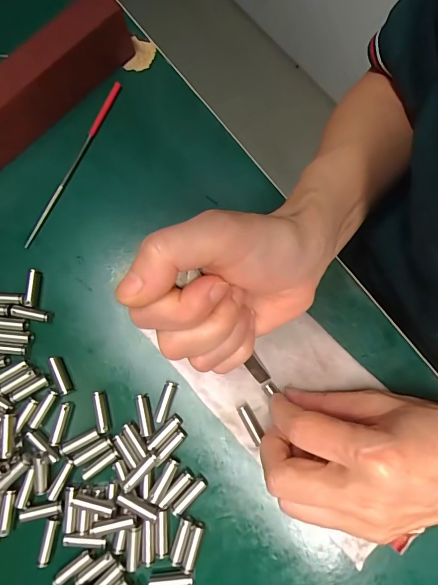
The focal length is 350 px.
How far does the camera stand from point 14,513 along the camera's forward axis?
0.206 m

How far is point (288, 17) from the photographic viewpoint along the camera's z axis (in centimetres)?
48.8

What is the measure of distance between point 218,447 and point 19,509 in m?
0.122

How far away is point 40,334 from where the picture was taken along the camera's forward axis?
0.757 feet

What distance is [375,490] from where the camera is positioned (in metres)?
0.148

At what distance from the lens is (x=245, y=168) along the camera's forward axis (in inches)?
9.85

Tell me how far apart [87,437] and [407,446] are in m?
0.174

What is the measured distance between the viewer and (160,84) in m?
0.267

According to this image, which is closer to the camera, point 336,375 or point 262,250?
point 262,250

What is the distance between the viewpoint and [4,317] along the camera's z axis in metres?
0.228

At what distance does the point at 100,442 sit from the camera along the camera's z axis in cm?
21.3

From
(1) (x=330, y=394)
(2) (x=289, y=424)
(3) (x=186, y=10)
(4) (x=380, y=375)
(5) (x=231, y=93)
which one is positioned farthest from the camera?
(5) (x=231, y=93)

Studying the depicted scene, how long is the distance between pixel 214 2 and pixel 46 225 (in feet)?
1.426

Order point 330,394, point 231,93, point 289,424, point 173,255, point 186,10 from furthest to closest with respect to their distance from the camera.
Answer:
point 231,93, point 186,10, point 330,394, point 289,424, point 173,255

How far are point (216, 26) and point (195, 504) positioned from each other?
60.4cm

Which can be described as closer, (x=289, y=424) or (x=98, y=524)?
(x=289, y=424)

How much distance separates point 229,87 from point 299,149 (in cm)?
22.0

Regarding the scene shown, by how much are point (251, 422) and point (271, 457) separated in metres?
0.033

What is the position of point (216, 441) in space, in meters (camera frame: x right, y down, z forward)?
(-0.002, 0.093, 0.220)

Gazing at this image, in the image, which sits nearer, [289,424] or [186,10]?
[289,424]

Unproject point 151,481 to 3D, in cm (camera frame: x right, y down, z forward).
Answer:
(-4.0, 11.2, 21.0)

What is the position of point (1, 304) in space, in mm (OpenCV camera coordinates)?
(-142, 8, 229)

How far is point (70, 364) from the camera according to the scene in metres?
0.231
